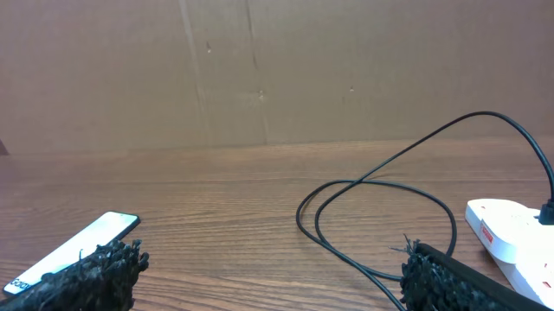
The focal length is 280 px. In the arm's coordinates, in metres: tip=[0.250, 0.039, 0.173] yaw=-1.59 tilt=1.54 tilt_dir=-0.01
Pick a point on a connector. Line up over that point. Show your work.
Connector: pixel (547, 211)
Going straight down, the gripper lands: below the image
Error right in the image ≈ 0.246 m
Error up in the image ≈ 0.149 m
Image right, in the arm's axes = (cos(yaw), sin(yaw)) = (cos(-1.59), sin(-1.59)) = (-0.019, -1.000)
Image up, in the arm's axes = (-sin(yaw), cos(yaw)) = (1.000, -0.019)
Move = error right × image right + error up × image up = 0.246 × (-0.019, -1.000) + 0.149 × (1.000, -0.019) = (0.144, -0.249) m
New position = tip + move = (0.250, 0.039) + (0.144, -0.249) = (0.394, -0.210) m
Length of the move = √(0.144² + (-0.249)²) = 0.288 m
Lined up before moving (within 0.02 m)? 0.288 ≥ 0.02, so no
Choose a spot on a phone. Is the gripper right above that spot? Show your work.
Phone: pixel (114, 225)
Going straight down, the gripper lands: below the image
Error right in the image ≈ -0.269 m
Error up in the image ≈ 0.259 m
Image right, in the arm's axes = (cos(yaw), sin(yaw)) = (cos(-1.59), sin(-1.59)) = (-0.019, -1.000)
Image up, in the arm's axes = (-sin(yaw), cos(yaw)) = (1.000, -0.019)
Move = error right × image right + error up × image up = -0.269 × (-0.019, -1.000) + 0.259 × (1.000, -0.019) = (0.264, 0.264) m
New position = tip + move = (0.250, 0.039) + (0.264, 0.264) = (0.514, 0.303) m
Length of the move = √(0.264² + 0.264²) = 0.373 m
Lined up (within 0.02 m)? 0.373 ≥ 0.02, so no
